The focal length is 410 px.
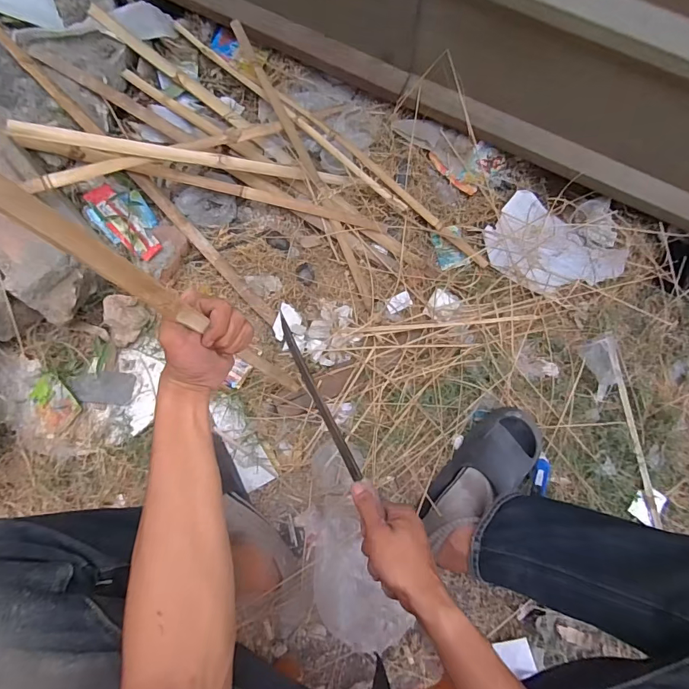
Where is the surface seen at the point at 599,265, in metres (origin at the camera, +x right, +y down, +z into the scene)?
(0.533, -0.164, 0.837)

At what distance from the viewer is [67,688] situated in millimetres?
308

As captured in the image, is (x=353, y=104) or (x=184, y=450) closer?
(x=184, y=450)

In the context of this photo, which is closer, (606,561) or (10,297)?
(606,561)

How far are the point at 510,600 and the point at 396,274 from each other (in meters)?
0.628

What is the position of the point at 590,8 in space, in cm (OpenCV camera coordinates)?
(38.1, -51.9, 60.7)

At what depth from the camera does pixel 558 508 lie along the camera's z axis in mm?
568

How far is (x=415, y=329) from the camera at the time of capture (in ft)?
2.623

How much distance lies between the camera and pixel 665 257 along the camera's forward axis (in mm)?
839

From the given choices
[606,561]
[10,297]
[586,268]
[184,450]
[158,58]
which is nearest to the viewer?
[184,450]

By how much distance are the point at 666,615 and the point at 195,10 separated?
140.1 cm

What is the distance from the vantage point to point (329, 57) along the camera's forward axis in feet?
3.010

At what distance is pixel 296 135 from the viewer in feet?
2.873

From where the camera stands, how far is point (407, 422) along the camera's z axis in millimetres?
768

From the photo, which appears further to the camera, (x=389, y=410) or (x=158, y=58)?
(x=158, y=58)

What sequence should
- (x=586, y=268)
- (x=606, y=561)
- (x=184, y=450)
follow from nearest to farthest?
1. (x=184, y=450)
2. (x=606, y=561)
3. (x=586, y=268)

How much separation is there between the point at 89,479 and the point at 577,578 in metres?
0.775

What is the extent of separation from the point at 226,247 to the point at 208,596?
0.666m

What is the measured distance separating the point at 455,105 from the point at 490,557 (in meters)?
0.862

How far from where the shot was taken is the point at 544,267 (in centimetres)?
84.5

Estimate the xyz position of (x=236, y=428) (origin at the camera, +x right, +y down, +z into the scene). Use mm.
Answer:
(-201, 159, 786)

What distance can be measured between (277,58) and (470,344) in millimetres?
810

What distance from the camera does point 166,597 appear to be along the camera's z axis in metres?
0.341
